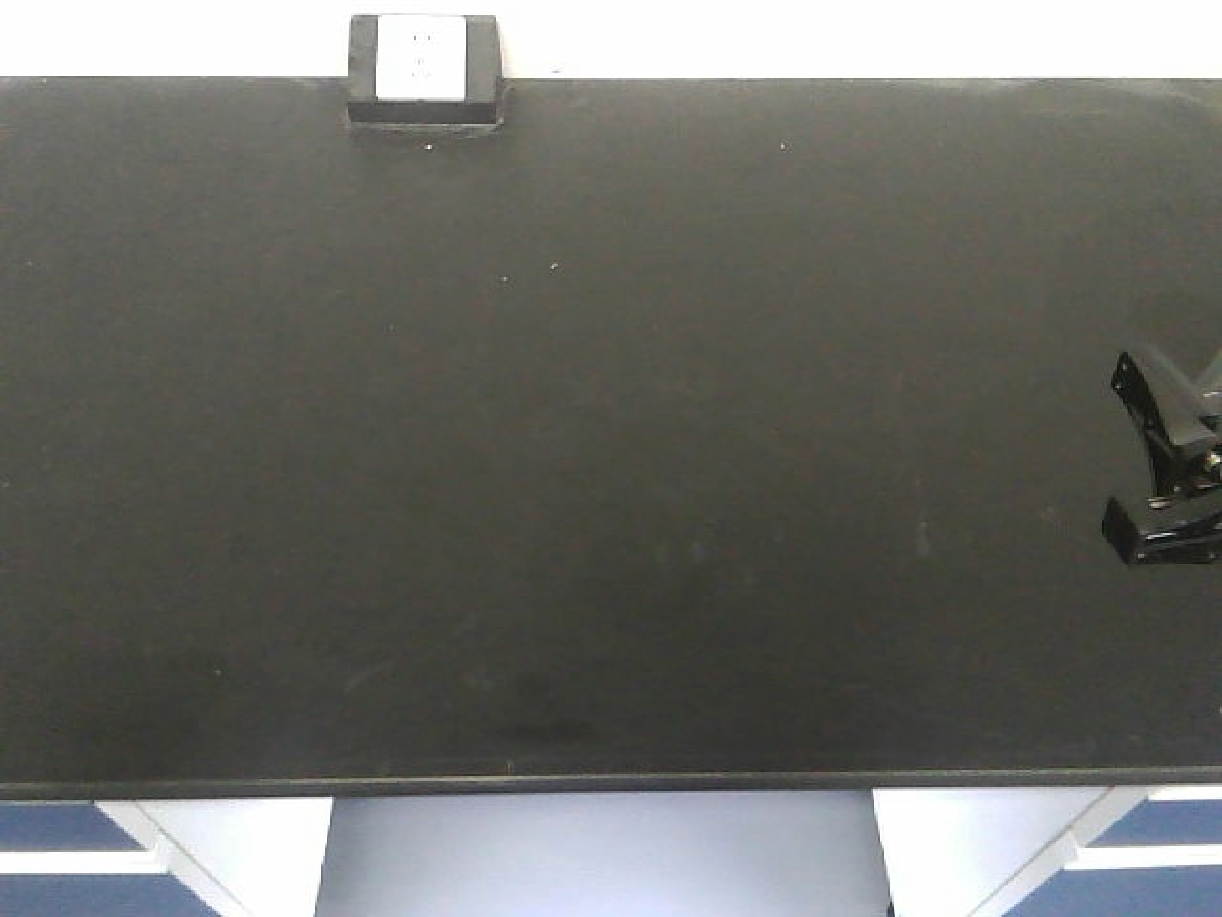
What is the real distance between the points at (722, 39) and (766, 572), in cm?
64.2
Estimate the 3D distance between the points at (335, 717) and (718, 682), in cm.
22.4
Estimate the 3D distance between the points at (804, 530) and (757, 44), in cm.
60.7
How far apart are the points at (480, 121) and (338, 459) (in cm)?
44.6
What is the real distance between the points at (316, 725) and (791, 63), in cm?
82.6
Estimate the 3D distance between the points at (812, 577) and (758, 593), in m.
0.037
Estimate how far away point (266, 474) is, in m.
0.660
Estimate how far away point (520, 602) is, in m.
0.590
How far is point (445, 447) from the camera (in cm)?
66.8
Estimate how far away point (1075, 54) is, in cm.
99.8
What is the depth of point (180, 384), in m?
0.716
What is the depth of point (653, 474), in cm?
66.1
